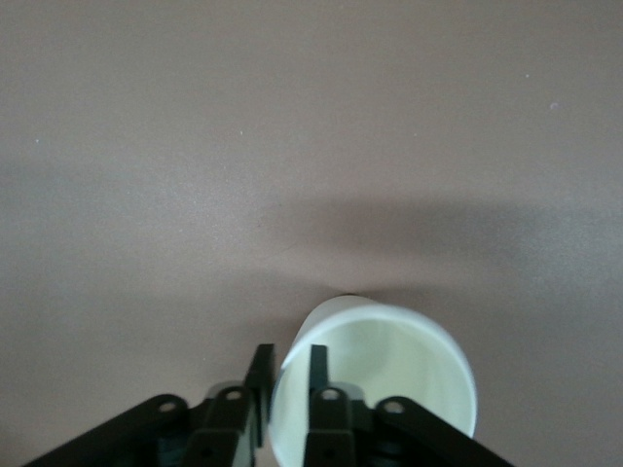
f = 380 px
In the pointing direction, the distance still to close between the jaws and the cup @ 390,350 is 0.04 m.
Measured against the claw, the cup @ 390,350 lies right.
